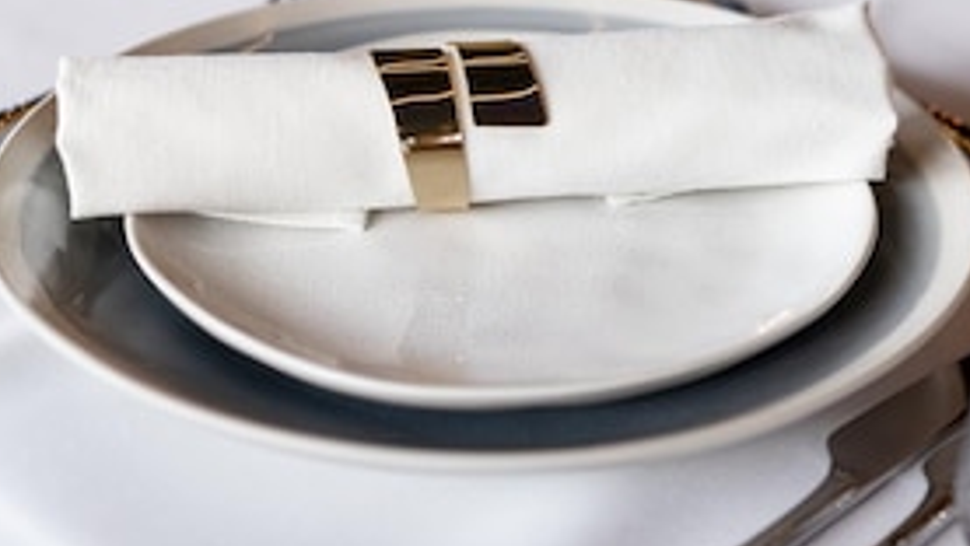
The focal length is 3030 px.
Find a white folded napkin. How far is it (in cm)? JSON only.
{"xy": [576, 148], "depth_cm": 83.2}
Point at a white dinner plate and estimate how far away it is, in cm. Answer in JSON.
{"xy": [506, 435], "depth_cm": 74.4}
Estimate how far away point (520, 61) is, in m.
0.84
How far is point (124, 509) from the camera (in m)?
0.75
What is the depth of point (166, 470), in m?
0.76
